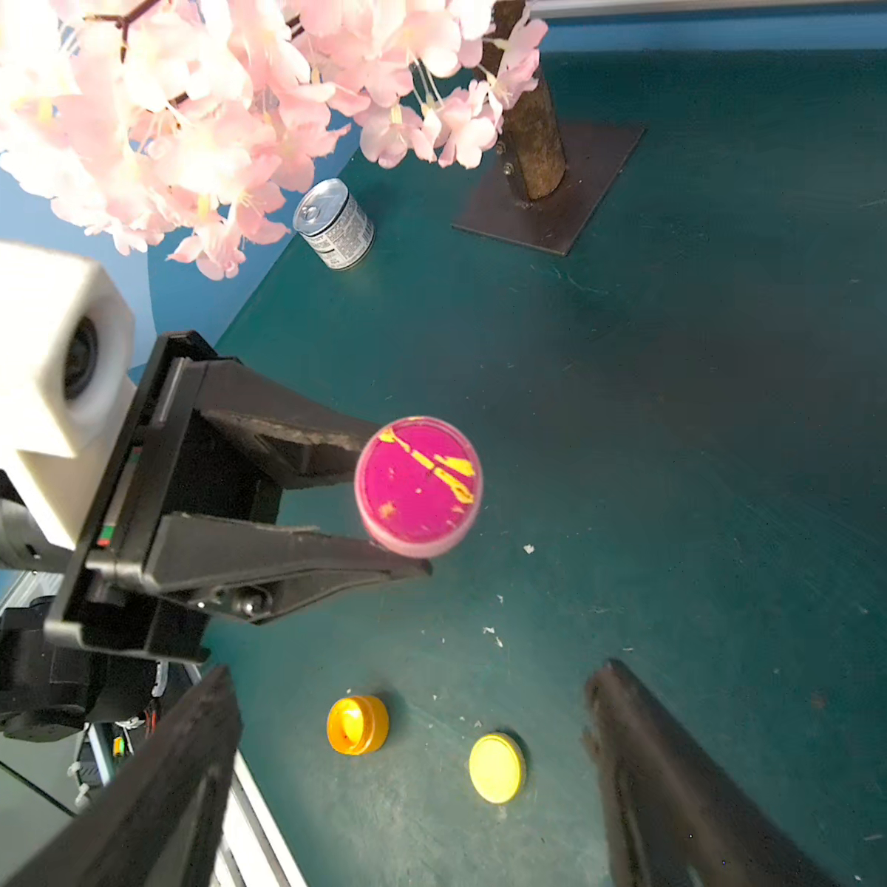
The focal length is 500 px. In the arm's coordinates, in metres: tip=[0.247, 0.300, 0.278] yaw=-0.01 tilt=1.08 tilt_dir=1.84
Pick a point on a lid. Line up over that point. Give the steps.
Lid: pixel (419, 486)
Going straight down, the gripper lands at: (611, 732)
Error right in the picture ≈ -0.003 m
Error up in the picture ≈ 0.048 m
Picture right, in the arm's axes = (cos(yaw), sin(yaw)) = (cos(-0.01), sin(-0.01)) = (1.000, -0.010)
Picture up, in the arm's axes = (-sin(yaw), cos(yaw)) = (0.010, 1.000)
Move = error right · picture right + error up · picture up = -0.003 · (1.000, -0.010) + 0.048 · (0.010, 1.000) = (-0.003, 0.048) m
Target = tip + move = (0.247, 0.300) + (-0.003, 0.048) = (0.244, 0.348) m
Distance to move = √((-0.003)² + 0.048²) = 0.048 m
Lined up already (within 0.02 m)? 0.048 ≥ 0.02, so no
